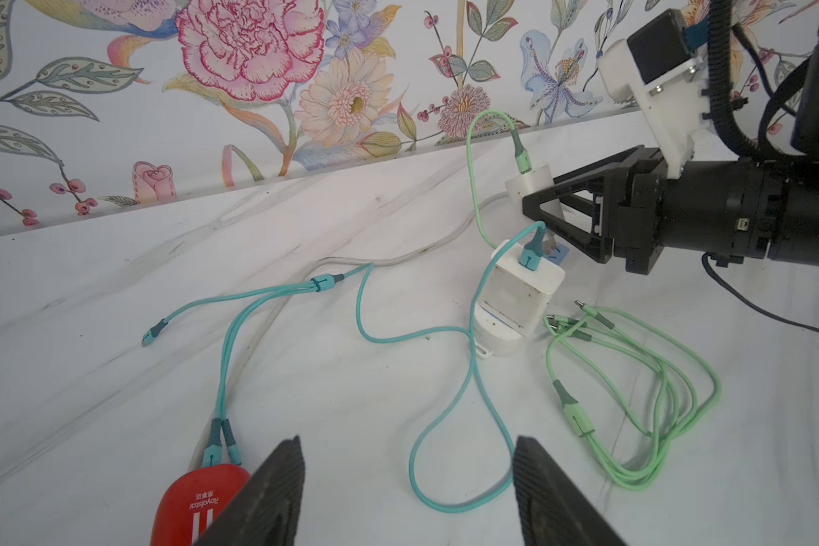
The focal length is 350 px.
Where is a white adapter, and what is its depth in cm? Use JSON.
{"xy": [516, 293], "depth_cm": 27.2}
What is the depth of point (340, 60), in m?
0.436
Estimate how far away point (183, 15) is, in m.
0.356
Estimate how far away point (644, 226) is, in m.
0.225
